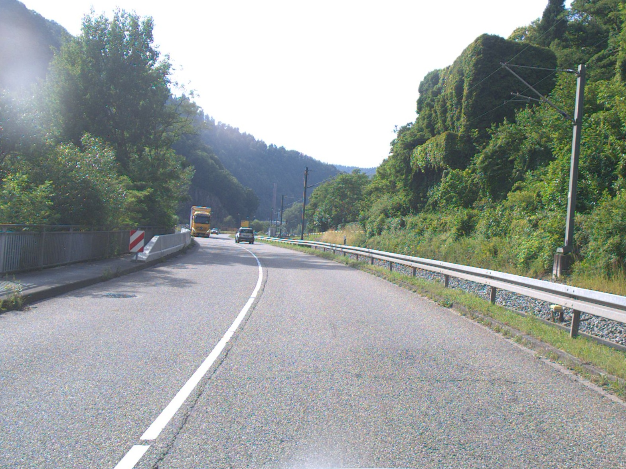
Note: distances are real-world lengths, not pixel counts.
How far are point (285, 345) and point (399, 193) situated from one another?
2298 inches

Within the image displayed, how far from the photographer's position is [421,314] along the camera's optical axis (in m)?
12.2

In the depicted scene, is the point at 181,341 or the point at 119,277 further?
the point at 119,277

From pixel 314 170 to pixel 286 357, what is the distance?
5793 centimetres

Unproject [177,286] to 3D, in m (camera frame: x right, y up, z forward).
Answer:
(-3.57, -1.31, 17.26)

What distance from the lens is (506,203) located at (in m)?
33.4

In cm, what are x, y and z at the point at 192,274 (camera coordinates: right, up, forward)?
(-401, -128, 2180)

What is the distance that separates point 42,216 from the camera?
17.5 m

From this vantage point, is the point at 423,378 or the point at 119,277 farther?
the point at 119,277

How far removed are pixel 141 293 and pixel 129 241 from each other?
8.72 m

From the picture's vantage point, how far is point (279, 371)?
7170 mm

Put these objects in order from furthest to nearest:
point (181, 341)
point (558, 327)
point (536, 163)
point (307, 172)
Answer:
point (307, 172)
point (536, 163)
point (558, 327)
point (181, 341)

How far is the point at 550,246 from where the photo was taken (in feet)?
79.2

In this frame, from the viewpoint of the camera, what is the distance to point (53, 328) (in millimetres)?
9752

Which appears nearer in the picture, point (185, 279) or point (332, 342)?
point (332, 342)

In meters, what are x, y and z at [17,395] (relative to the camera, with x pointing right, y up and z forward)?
(-2.68, -1.39, 6.00)

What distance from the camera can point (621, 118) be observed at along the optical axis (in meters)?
23.2

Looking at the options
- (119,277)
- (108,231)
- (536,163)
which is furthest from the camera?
(536,163)

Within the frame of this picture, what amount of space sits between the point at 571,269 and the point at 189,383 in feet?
62.9

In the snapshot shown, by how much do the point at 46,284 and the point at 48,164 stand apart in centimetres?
790

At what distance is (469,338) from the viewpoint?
9.50m

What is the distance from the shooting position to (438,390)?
20.6 ft

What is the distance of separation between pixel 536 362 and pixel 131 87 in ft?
126
